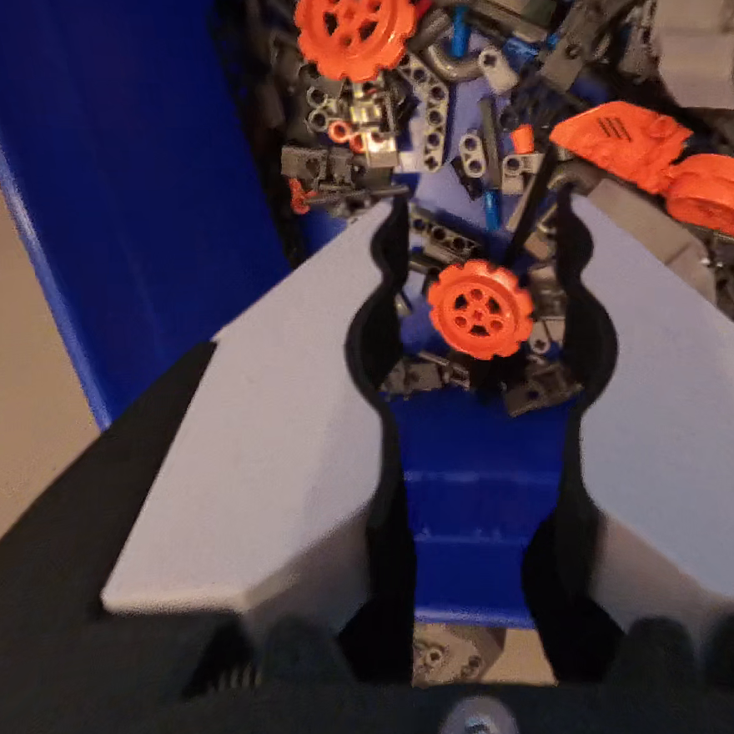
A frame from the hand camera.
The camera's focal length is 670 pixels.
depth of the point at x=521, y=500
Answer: 23.0 cm
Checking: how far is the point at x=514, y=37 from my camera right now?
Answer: 19.8 cm
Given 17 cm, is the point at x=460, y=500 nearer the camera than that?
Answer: no
